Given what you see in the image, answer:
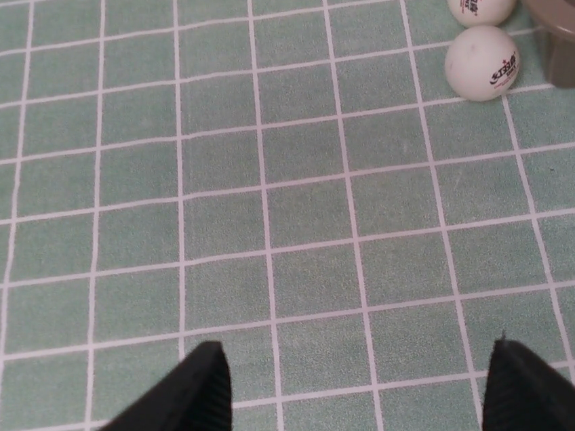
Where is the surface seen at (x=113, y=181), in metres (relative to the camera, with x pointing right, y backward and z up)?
(-0.099, -0.362, 0.019)

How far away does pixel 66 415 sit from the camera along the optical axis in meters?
0.314

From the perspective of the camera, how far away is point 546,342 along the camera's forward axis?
29.1 cm

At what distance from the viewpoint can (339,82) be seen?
0.365 metres

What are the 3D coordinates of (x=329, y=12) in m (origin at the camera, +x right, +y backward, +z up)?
(0.026, -0.386, 0.127)

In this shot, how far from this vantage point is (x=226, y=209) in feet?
1.130

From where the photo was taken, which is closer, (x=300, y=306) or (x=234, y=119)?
(x=300, y=306)

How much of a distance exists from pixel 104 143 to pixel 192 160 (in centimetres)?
5.5

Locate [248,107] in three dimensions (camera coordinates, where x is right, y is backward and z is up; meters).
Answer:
(-0.023, -0.368, 0.064)

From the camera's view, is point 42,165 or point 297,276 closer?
point 297,276

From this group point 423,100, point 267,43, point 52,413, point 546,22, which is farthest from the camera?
point 267,43

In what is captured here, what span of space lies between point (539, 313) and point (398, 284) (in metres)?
0.072

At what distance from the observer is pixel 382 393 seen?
0.294m

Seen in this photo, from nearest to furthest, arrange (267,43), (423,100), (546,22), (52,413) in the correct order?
(546,22) < (52,413) < (423,100) < (267,43)

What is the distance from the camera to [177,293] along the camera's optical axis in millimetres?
330

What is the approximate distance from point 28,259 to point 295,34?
0.665ft

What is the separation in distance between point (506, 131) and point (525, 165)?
0.077 feet

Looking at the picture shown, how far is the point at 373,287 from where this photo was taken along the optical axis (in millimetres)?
315

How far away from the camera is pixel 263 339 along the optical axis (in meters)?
0.313

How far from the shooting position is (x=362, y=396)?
0.967 ft

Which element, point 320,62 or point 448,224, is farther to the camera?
point 320,62

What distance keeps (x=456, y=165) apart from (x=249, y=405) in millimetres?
168

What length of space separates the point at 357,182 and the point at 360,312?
74 mm
